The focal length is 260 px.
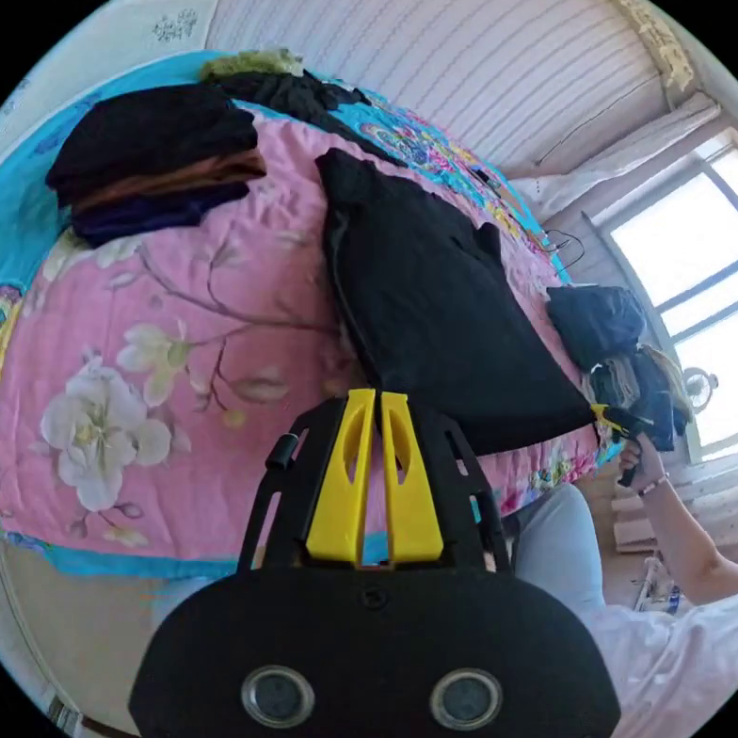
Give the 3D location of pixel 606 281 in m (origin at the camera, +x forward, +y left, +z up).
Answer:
(1.472, -1.805, 0.716)

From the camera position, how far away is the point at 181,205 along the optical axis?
0.26m

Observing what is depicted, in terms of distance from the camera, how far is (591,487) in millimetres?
1376

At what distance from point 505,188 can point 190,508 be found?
2.11m

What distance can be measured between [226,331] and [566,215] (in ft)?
8.74

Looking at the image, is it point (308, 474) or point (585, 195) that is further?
point (585, 195)

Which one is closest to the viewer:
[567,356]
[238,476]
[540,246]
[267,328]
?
[238,476]

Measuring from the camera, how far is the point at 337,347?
0.31 m

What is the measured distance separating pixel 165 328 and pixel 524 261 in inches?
42.44

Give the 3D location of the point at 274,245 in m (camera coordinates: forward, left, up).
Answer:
(0.325, 0.127, 0.166)

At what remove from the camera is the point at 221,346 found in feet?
0.80

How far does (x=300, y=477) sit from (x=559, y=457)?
0.66m

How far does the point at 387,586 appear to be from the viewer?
0.04 m

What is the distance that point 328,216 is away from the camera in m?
0.39

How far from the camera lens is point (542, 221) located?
1.83 metres

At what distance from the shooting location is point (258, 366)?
257mm

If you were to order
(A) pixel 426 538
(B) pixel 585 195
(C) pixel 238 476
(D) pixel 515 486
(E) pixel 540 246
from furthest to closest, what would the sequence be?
(B) pixel 585 195 > (E) pixel 540 246 > (D) pixel 515 486 > (C) pixel 238 476 > (A) pixel 426 538

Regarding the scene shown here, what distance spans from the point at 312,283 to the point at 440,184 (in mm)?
755

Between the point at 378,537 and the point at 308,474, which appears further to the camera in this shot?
the point at 378,537

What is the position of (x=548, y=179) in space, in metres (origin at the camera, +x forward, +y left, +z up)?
(1.510, -1.393, 1.560)

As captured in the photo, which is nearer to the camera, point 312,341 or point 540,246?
point 312,341

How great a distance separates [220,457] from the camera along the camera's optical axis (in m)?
0.21

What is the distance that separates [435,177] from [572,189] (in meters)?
1.76
